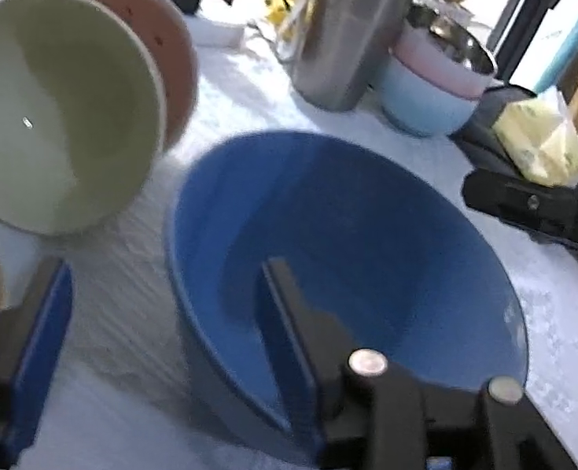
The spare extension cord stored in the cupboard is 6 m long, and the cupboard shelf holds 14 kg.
> Quick one: depth of the point at [407, 186]? (in cm) Digits only.
24.5
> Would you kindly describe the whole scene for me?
A dark gripper is positioned at a large, deep blue bowl on a pale surface. Green and reddish-brown round items are at the upper left, while a metal cylinder and some stacked bowls stand behind. A crumpled yellowish item lies near the right edge.
> Camera-to-tumbler at pixel [351, 20] range? (in cm) Digits only.
37.8
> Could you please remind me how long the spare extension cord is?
The spare extension cord is 6 m long.
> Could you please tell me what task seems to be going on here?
Gripping or handling a bowl.
> Depth to the point at [222, 337], please. (in cm) Digits only.
22.0
